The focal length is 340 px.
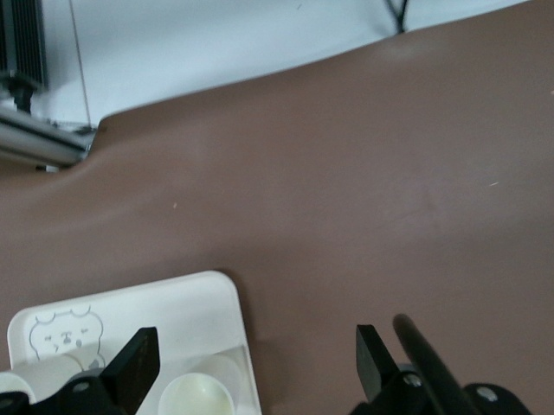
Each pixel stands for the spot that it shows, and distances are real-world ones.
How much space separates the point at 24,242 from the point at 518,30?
677mm

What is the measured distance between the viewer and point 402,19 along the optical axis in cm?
40.9

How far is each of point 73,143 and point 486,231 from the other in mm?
517

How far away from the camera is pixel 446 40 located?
399mm

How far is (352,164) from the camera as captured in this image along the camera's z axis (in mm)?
402

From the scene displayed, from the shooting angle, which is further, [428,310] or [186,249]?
[186,249]

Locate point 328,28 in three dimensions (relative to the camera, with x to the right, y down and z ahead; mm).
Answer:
(62, -229, 420)

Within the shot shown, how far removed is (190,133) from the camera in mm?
430

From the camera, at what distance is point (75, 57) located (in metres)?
0.47

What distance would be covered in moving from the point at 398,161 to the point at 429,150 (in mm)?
38

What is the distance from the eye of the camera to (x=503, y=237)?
0.38 m

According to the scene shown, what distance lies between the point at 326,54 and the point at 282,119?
0.325 ft

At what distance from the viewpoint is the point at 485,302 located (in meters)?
0.37

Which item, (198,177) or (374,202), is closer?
(374,202)

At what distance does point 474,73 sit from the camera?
392 mm

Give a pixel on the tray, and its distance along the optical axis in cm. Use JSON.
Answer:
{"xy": [174, 321], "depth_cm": 41.1}

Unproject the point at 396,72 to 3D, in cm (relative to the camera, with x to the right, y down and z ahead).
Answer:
(14.3, -16.6, 40.3)
